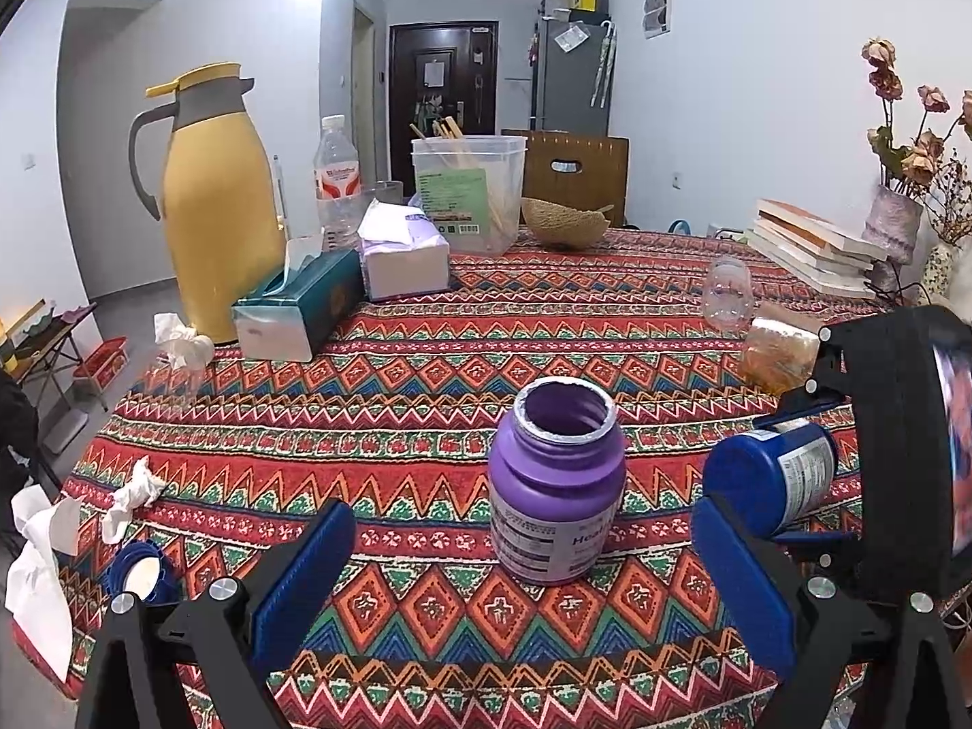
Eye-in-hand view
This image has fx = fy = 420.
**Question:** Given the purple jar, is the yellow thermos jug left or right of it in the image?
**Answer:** left

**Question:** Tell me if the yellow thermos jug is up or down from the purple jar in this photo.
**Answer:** up

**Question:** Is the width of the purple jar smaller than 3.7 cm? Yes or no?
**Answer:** no

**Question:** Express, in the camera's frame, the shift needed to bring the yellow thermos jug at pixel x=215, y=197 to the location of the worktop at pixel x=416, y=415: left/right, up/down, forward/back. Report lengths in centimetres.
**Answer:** right: 22.3 cm / down: 20.8 cm / forward: 0.8 cm

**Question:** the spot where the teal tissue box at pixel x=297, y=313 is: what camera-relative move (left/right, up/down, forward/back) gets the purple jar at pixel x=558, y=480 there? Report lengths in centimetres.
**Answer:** left: 21.2 cm / up: 9.9 cm / forward: 17.1 cm

